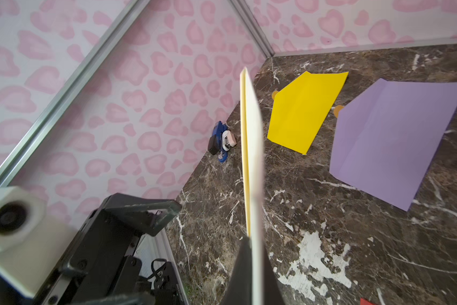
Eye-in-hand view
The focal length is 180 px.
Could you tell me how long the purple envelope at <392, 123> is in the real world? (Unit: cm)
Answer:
21.8 centimetres
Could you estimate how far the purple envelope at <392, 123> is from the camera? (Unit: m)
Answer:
0.330 metres
